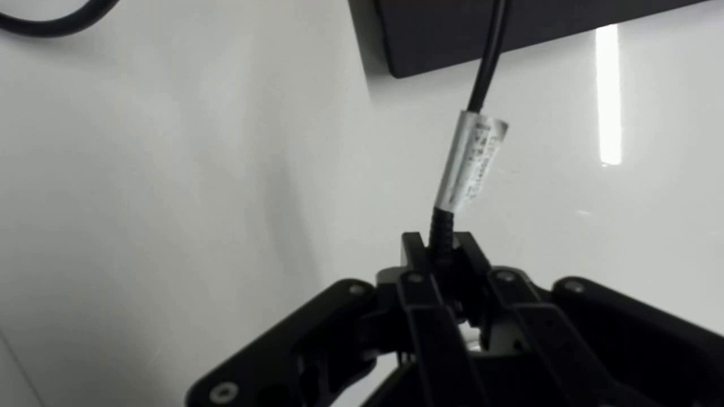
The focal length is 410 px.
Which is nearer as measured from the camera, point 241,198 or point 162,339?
point 241,198

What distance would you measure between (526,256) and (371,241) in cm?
10.9

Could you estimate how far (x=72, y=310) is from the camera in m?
0.280

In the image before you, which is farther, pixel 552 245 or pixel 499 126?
pixel 552 245

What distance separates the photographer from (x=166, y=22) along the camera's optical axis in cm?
23.4

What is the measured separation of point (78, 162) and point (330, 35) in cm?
17.1

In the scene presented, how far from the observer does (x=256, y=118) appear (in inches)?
9.90

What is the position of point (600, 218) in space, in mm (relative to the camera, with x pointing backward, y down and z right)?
(-285, 8, 161)

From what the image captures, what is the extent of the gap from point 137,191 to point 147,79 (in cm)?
6.9

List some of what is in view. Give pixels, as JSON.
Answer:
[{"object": "cable", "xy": [490, 59]}]

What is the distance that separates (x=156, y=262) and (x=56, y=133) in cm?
9.7

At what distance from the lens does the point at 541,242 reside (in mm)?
287

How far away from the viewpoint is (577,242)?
0.288 metres

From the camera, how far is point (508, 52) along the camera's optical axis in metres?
0.250

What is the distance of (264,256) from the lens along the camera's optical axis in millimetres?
277

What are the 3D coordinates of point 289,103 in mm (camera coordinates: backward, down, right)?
(-250, -62, -46)

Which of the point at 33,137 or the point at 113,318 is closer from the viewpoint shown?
the point at 33,137

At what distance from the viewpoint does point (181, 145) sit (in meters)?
0.253
